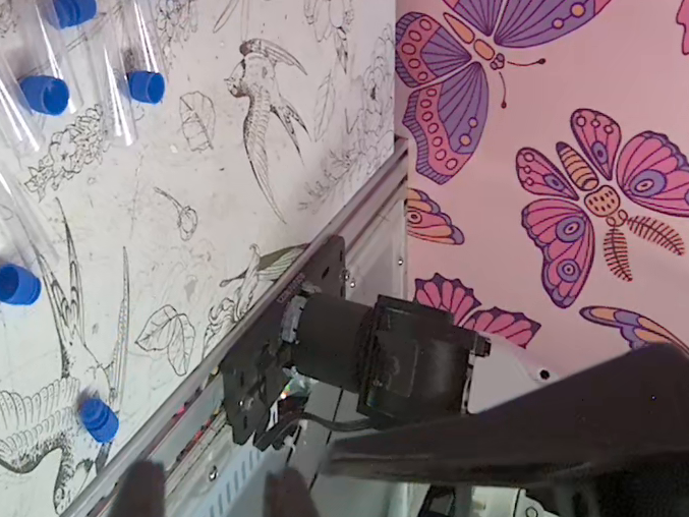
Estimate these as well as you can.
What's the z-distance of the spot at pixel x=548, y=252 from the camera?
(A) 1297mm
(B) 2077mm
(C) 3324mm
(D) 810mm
(D)
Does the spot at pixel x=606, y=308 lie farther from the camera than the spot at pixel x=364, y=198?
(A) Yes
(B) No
(A)
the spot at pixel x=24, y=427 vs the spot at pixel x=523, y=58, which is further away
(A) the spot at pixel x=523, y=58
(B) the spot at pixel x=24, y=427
(A)
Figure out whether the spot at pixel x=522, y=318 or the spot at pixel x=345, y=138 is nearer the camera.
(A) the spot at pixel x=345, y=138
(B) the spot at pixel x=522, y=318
(A)
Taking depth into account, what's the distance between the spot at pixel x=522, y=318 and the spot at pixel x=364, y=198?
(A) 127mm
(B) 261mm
(B)
